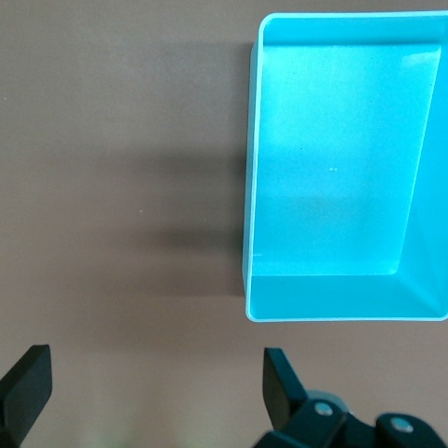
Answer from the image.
The box at [331, 301] sits 349 millimetres from the gripper's fingertips.
